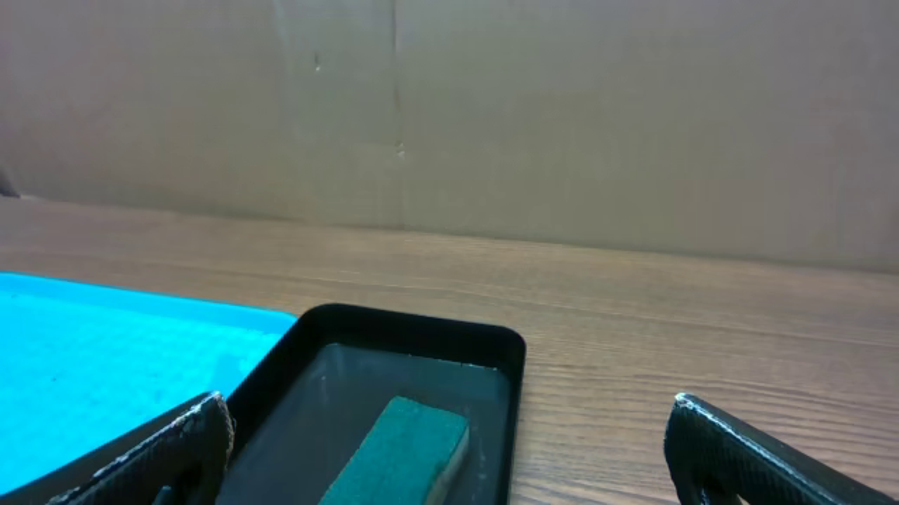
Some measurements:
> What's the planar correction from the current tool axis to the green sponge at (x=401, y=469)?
left by 1.0 inches; down by 5.9 inches
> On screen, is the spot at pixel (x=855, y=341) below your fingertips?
no
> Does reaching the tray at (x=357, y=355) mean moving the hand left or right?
left
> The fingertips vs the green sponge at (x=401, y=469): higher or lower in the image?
higher
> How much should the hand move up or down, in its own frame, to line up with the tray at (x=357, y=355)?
down by 6.8 inches
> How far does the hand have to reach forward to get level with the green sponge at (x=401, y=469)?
approximately 4.4 inches
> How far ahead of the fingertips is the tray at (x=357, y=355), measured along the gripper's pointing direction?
approximately 9.7 inches
